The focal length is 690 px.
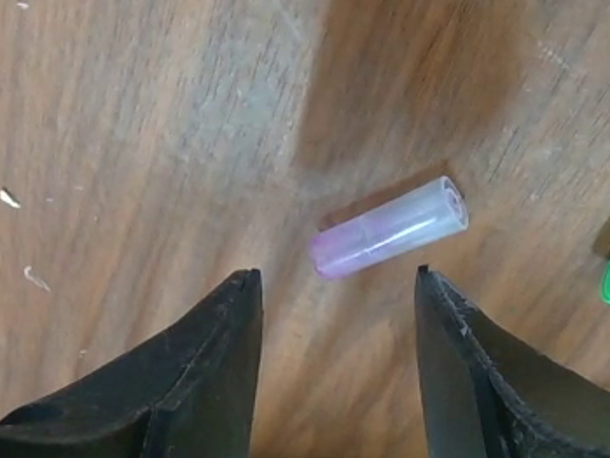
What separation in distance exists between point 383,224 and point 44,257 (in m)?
0.10

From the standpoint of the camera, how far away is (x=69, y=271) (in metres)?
0.20

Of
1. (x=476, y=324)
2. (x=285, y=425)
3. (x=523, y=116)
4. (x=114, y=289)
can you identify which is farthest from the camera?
(x=285, y=425)

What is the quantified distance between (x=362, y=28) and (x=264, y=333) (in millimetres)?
98

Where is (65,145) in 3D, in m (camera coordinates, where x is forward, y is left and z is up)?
(0.177, 0.061, 0.021)

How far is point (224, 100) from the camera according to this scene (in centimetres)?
16.1

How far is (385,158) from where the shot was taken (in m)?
0.16

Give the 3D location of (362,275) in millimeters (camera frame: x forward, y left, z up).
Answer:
(185, -16, -12)

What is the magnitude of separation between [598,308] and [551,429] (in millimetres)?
124

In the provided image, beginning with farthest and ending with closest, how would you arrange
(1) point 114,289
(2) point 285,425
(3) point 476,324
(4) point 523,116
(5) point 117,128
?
(2) point 285,425 → (1) point 114,289 → (5) point 117,128 → (4) point 523,116 → (3) point 476,324

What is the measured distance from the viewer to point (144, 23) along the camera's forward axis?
15.3 cm

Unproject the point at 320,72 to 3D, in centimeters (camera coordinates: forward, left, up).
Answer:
(15.2, -0.4, 3.5)

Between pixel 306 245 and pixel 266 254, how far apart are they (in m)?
0.01

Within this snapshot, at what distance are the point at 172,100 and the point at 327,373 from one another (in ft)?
0.32

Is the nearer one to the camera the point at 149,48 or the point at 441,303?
the point at 441,303

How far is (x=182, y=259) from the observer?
193 mm

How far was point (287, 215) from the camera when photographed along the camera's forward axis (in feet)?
0.58

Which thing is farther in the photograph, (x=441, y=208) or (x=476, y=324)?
(x=441, y=208)

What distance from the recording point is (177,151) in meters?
0.17

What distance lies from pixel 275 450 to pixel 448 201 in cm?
12.3

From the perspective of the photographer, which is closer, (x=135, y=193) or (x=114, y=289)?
(x=135, y=193)

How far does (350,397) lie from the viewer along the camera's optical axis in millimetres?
216

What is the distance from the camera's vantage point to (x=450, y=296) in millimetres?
124
